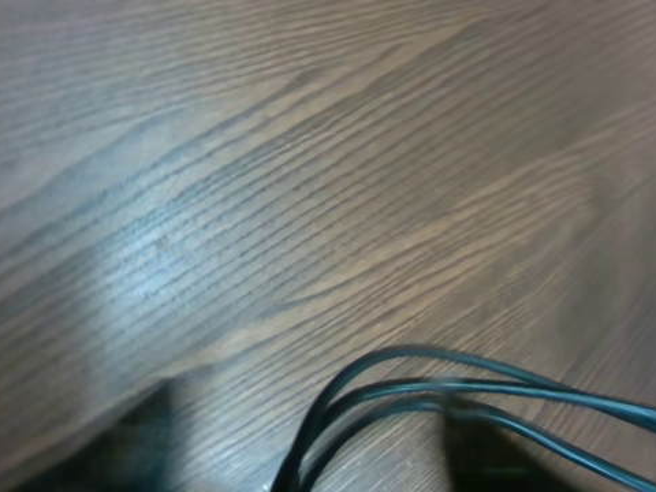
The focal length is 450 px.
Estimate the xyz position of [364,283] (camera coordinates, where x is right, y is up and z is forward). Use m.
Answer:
(0.022, -0.024, 0.280)

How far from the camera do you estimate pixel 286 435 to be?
247 mm

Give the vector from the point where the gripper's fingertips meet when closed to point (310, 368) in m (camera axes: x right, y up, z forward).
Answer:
(-0.006, -0.037, 0.162)

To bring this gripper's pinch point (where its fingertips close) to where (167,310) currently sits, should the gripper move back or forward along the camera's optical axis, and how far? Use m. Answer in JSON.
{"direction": "forward", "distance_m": 0.127}

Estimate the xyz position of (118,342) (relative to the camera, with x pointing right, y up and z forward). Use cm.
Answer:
(-10.1, -4.6, 21.0)

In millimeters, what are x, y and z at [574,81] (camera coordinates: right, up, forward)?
(222, 149, 404)

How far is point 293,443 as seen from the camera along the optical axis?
24.8cm

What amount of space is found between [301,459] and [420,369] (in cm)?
9.6

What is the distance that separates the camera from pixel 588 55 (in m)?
0.42

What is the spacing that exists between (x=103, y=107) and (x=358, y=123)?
0.15 meters

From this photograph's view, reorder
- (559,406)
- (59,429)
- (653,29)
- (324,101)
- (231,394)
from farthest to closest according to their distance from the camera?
1. (653,29)
2. (559,406)
3. (324,101)
4. (231,394)
5. (59,429)

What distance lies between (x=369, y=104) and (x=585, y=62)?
0.838 ft

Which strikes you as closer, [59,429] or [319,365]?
[59,429]

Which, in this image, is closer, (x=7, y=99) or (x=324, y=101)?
(x=7, y=99)

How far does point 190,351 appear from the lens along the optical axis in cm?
22.6

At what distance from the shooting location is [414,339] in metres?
0.29

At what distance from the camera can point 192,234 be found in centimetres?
23.2

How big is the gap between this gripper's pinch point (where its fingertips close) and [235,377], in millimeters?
153

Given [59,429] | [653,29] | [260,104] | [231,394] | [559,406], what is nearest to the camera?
[59,429]

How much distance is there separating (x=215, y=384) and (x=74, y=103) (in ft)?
0.51

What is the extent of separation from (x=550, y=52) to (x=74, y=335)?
421 millimetres

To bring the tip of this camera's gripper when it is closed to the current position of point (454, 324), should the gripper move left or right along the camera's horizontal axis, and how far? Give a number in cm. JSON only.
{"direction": "right", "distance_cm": 9.1}

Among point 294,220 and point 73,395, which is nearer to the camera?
point 73,395

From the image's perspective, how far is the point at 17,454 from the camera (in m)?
0.19

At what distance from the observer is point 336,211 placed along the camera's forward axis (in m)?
0.28

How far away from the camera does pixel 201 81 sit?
0.789 ft

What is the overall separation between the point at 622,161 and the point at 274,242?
369mm
